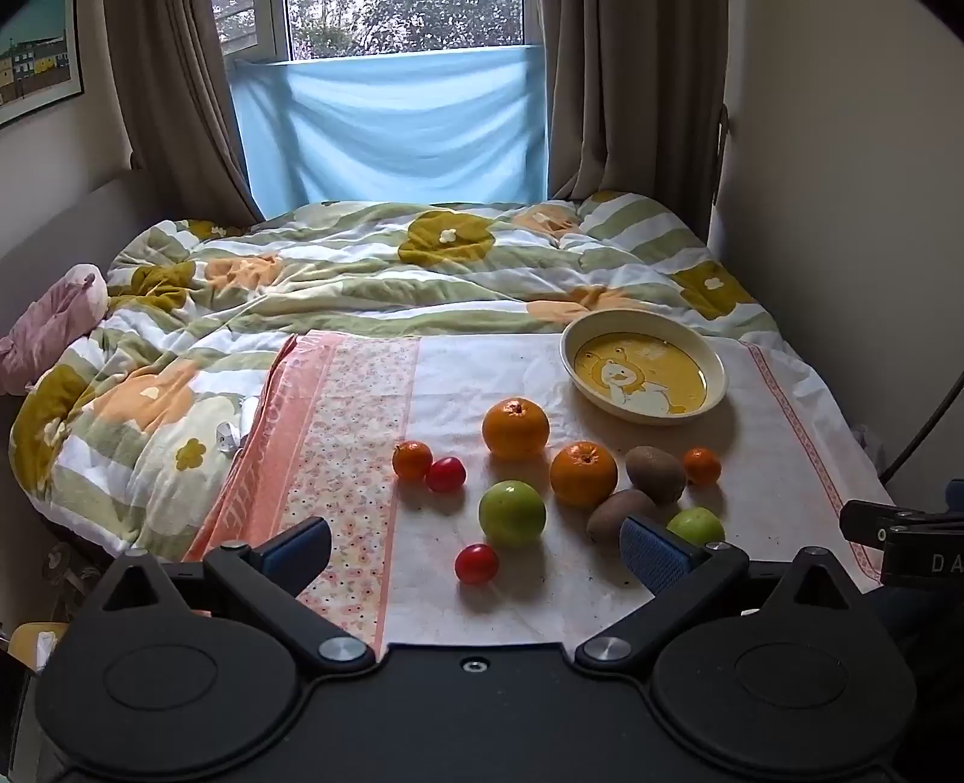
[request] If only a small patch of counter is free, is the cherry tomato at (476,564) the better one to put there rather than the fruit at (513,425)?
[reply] Yes
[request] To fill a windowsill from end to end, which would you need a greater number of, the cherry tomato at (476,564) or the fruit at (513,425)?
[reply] The cherry tomato
